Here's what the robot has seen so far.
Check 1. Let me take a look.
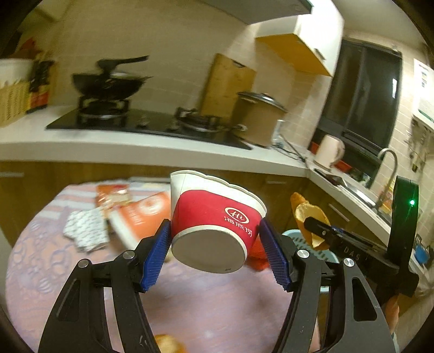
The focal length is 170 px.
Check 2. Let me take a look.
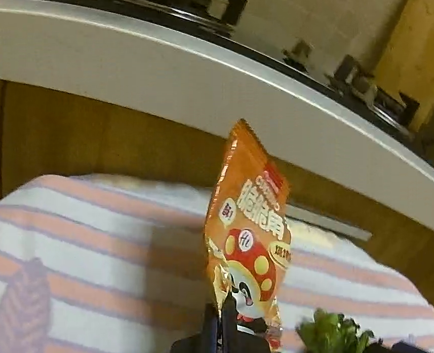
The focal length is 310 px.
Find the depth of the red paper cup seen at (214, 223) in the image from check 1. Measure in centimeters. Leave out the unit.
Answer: 9.5
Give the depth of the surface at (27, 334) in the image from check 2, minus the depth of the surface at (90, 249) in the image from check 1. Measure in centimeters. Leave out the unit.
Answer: -8.0
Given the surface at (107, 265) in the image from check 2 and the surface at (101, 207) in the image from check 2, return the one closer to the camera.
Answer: surface at (107, 265) in the image from check 2
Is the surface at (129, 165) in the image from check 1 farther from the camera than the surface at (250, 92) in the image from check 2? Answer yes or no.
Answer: Yes.
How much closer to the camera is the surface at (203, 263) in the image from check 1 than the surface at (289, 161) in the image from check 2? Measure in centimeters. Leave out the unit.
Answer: 13.2
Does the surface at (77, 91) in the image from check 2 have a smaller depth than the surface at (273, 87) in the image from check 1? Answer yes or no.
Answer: Yes.
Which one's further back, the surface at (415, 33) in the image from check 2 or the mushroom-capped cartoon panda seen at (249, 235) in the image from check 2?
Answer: surface at (415, 33) in the image from check 2
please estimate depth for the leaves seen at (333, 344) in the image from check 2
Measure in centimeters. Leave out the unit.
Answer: 15.5
